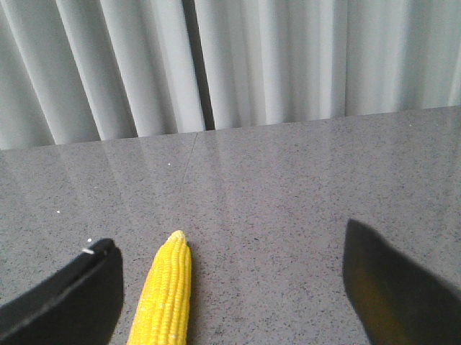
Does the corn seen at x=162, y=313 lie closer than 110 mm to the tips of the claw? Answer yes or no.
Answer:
No
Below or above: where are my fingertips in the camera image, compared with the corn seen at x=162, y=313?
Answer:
Above
